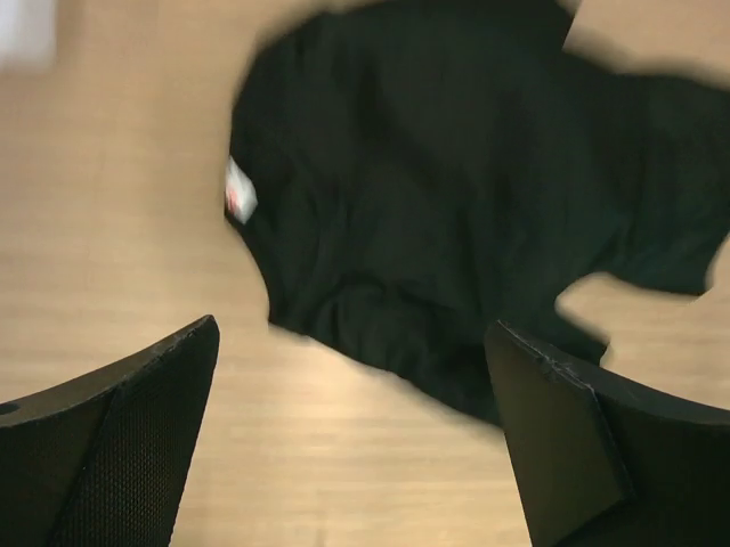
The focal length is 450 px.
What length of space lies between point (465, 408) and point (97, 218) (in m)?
0.319

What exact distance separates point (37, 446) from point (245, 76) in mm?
306

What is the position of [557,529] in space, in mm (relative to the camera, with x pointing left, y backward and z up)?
(-43, -100, -57)

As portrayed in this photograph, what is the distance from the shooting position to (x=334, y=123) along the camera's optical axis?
1.085ft

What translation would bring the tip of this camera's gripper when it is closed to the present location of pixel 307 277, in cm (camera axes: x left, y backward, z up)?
(4.1, -19.2, 1.7)

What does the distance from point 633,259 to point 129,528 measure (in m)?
0.408

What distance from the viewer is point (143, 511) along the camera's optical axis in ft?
0.323

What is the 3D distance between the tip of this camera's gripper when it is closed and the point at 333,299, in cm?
19.8

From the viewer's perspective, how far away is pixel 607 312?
0.385m

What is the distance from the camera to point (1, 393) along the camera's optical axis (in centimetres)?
32.1

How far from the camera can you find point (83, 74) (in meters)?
0.305

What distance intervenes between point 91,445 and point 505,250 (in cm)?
33.0

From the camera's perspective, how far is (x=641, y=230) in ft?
1.244

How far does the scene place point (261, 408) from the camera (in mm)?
350

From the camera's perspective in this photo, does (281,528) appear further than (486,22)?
Yes

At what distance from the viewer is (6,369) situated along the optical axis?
320mm

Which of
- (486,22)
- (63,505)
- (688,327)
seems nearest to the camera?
(63,505)

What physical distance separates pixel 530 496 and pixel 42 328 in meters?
0.345

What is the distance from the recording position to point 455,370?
36.8 cm

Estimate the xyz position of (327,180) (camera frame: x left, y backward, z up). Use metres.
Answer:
(0.028, -0.335, 0.071)

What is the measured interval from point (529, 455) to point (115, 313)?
31.0cm

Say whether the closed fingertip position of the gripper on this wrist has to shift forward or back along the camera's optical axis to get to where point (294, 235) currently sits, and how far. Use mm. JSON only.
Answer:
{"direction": "forward", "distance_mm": 187}

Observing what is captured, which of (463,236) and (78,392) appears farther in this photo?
(463,236)

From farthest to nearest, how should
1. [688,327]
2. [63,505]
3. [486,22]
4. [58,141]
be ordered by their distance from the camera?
[688,327]
[486,22]
[58,141]
[63,505]

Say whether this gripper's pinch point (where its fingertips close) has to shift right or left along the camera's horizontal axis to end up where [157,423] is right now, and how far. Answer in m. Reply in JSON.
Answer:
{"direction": "left", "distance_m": 0.046}

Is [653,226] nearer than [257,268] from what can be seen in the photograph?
No

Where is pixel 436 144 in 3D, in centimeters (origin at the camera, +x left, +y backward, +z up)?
(-5.4, -34.4, 10.1)
